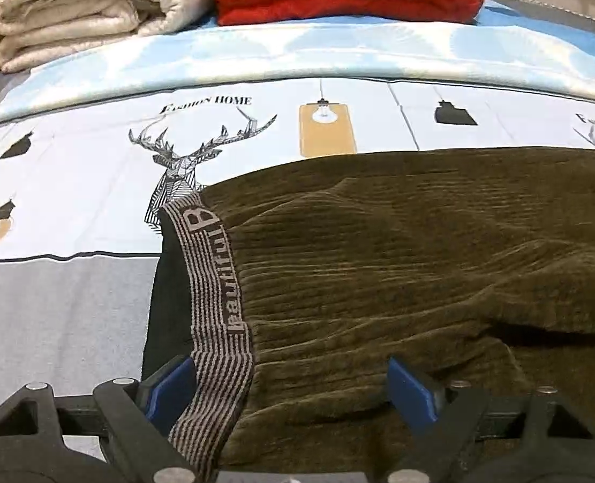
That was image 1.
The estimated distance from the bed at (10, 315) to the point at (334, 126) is 39.0cm.
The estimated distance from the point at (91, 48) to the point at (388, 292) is 81.0cm.
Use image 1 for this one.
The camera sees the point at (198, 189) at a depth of 37.9cm.
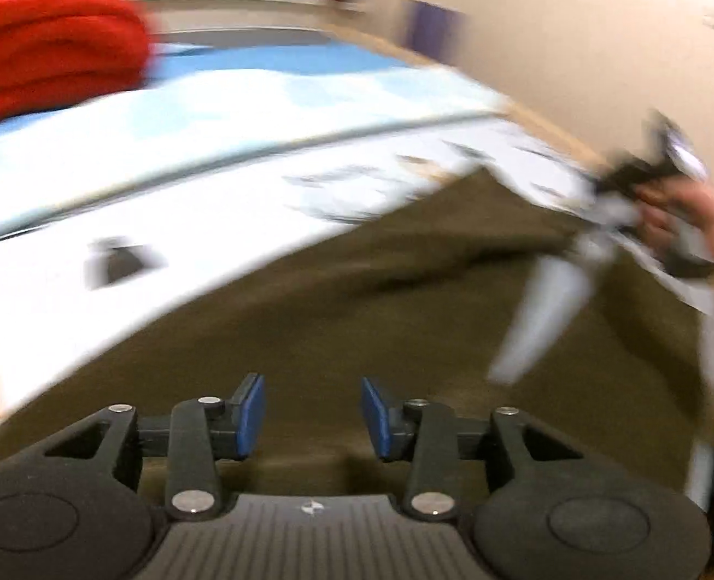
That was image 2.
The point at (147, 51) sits 52.7cm from the camera.
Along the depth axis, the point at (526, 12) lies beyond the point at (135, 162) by 73.1cm.
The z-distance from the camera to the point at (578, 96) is 115.6cm.
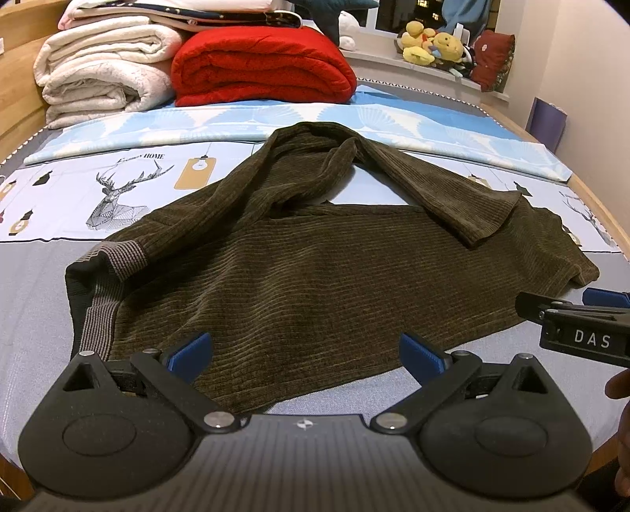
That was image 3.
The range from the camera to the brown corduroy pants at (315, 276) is 33.0cm.
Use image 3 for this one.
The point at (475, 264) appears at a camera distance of 39.8cm.
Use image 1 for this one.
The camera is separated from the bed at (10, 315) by 28.1cm.
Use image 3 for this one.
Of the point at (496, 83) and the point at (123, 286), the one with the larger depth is the point at (496, 83).
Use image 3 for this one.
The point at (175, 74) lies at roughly 68.4cm from the camera.
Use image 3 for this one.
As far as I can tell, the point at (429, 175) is 49.2cm from the camera.
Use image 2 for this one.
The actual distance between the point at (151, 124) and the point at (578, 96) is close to 134.3cm.
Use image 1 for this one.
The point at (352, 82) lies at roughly 52.9cm from the camera.
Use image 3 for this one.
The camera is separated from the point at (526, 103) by 105.3cm.
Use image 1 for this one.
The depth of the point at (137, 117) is 49.3cm.
